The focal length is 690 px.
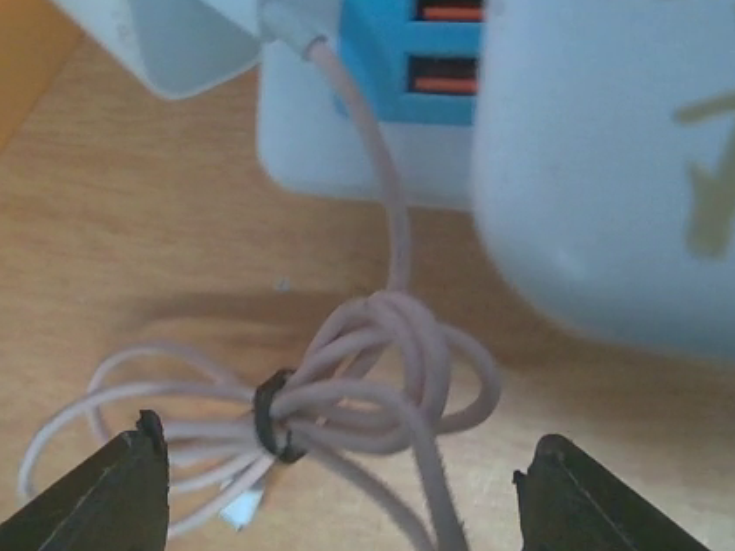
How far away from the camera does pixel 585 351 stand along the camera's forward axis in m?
0.123

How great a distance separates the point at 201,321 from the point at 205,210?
0.080 feet

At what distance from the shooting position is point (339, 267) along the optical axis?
136mm

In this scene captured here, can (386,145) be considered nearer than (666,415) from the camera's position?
Yes

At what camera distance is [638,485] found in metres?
0.124

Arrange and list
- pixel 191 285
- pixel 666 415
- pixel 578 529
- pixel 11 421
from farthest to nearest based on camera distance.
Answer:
pixel 11 421
pixel 191 285
pixel 666 415
pixel 578 529

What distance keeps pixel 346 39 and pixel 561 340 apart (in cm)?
6.5

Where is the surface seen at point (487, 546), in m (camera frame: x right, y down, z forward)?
(0.023, 0.052, 0.135)

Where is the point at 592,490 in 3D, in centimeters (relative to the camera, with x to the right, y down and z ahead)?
(2.4, 2.3, 7.7)

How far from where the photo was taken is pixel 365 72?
9.7 cm

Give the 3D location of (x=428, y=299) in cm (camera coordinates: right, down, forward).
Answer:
(1.1, 0.4, 13.1)

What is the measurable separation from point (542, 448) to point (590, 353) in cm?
3.4

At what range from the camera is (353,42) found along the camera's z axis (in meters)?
0.097

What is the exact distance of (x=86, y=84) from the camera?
14.8 cm

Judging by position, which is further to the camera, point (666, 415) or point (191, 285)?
point (191, 285)

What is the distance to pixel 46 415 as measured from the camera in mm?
167

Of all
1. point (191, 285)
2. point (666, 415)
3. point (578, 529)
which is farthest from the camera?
point (191, 285)

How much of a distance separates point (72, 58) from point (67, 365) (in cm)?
7.2

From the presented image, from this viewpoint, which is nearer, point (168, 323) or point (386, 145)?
point (386, 145)

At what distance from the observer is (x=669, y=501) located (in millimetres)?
123

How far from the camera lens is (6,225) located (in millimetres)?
163

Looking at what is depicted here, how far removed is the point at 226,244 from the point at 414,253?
4.1cm
